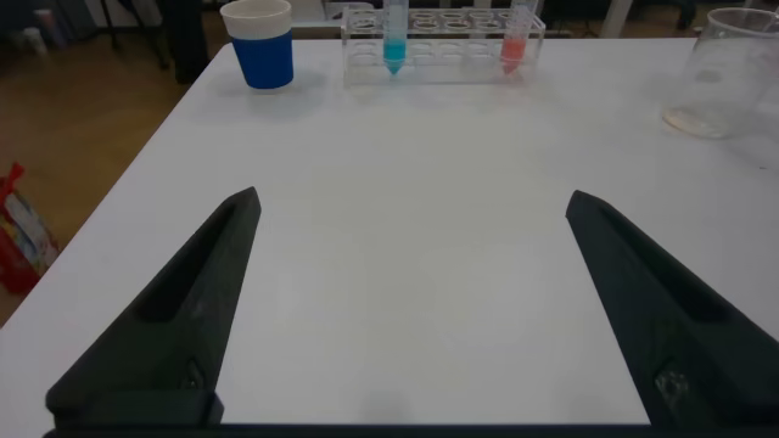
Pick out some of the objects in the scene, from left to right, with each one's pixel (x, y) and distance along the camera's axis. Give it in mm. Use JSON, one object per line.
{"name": "blue and white cup", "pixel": [259, 31], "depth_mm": 425}
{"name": "tube with blue liquid", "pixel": [394, 44], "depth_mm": 467}
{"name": "clear tube rack", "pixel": [443, 45], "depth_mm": 576}
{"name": "tube with red liquid", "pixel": [511, 23], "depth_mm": 453}
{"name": "clear beaker", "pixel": [734, 61], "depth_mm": 357}

